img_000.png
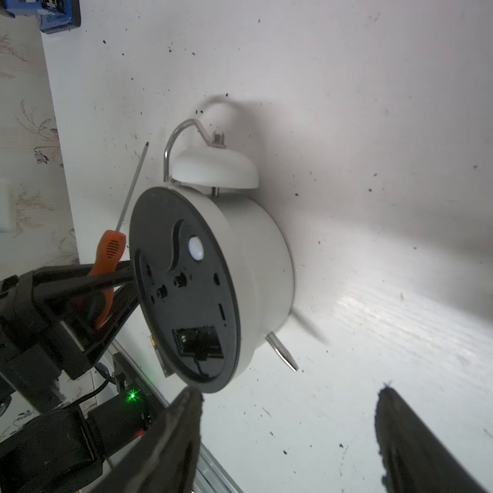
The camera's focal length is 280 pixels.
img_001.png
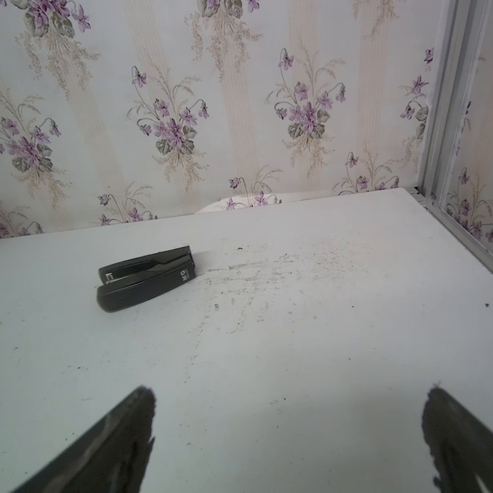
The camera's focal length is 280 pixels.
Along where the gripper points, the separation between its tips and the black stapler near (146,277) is 19.5 cm.
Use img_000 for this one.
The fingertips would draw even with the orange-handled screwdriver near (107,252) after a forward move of 13.1 cm.
